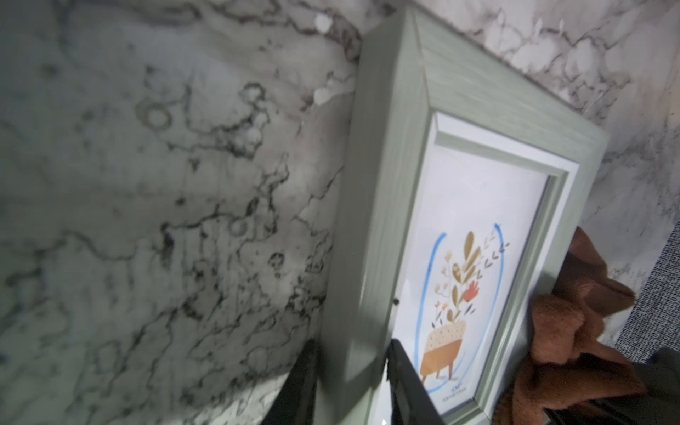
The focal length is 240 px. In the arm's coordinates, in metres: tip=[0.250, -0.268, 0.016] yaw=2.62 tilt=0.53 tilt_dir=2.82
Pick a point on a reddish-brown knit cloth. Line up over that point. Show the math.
Reddish-brown knit cloth: pixel (572, 370)
Where the gripper would land: (346, 349)
Error right in the picture ≈ 0.155 m
Error up in the picture ≈ -0.070 m
Picture right, in the arm's axes = (cos(yaw), sin(yaw)) = (cos(2.62), sin(2.62)) = (-0.867, 0.498)
Picture up, in the arm's axes = (-sin(yaw), cos(yaw)) = (-0.498, -0.867)
Move = error right × picture right + error up × picture up = 0.155 × (-0.867, 0.498) + (-0.070) × (-0.498, -0.867) = (-0.100, 0.138) m
Goal = tip + move = (0.250, -0.268) + (-0.100, 0.138) = (0.150, -0.130) m
Length of the move = √((-0.100)² + 0.138²) = 0.170 m
Lined up before moving (within 0.02 m)? 0.170 ≥ 0.02, so no
